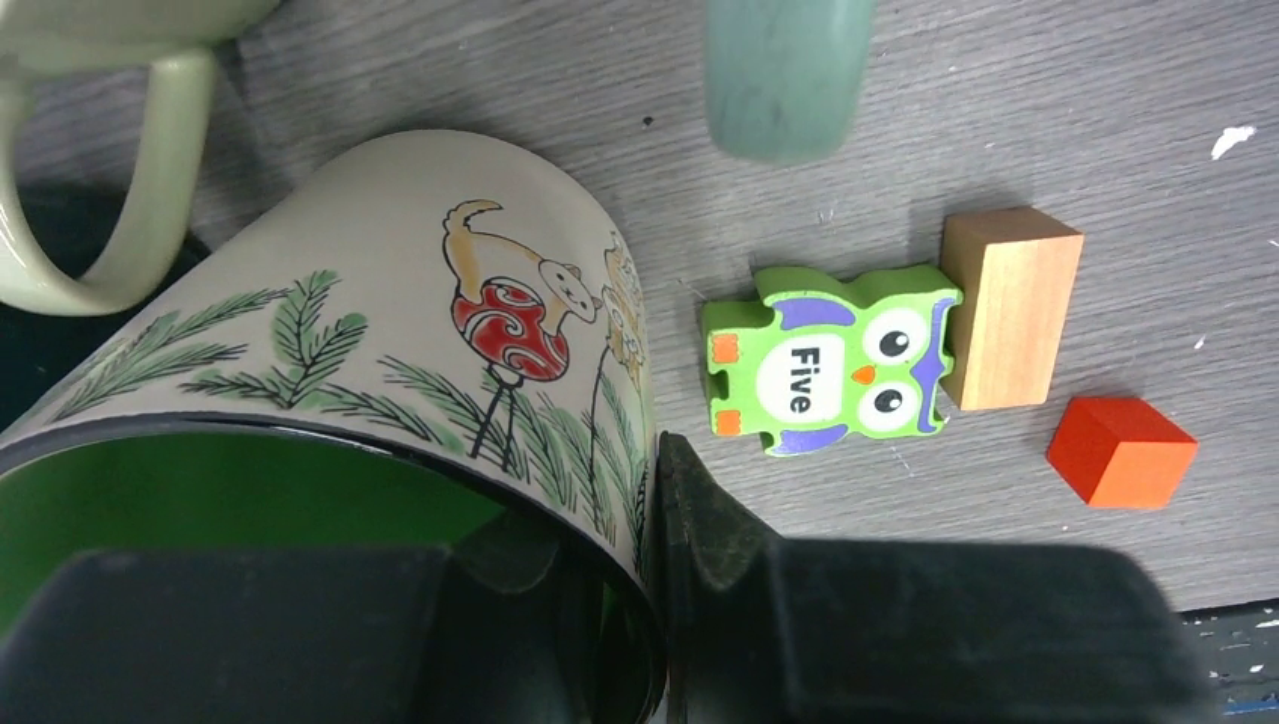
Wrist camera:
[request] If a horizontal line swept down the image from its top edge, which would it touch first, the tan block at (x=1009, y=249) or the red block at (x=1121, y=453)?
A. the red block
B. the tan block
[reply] B. the tan block
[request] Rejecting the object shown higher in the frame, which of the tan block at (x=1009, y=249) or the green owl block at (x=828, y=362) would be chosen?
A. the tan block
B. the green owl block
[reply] B. the green owl block
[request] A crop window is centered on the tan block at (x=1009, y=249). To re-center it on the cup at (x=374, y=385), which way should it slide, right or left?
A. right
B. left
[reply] B. left
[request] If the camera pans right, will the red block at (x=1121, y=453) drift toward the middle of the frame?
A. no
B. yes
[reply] B. yes
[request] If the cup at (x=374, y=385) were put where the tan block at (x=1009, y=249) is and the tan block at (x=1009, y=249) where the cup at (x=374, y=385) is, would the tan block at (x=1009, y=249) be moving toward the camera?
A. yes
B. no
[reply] A. yes
